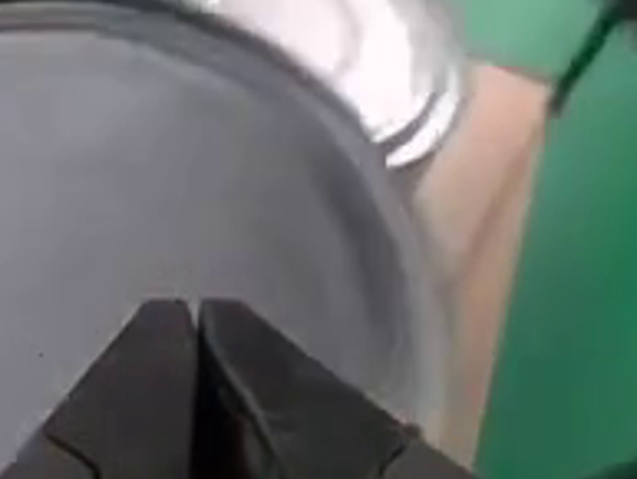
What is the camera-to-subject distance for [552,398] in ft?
0.886

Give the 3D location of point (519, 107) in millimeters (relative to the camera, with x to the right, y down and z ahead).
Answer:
(45, -31, 260)

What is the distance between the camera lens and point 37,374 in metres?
0.112

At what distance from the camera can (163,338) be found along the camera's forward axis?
9.4cm

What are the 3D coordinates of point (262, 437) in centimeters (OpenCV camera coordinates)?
(-0.4, 1.4, 7.8)

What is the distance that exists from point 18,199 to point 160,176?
17 mm

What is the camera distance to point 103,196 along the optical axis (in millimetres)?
122

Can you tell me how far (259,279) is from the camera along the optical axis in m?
0.124

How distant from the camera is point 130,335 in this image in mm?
94

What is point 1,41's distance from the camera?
0.125 m

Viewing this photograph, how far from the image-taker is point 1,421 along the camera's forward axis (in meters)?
0.109

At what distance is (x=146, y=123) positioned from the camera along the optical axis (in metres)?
0.127

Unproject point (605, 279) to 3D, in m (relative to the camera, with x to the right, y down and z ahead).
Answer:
(0.072, 0.010, 0.297)
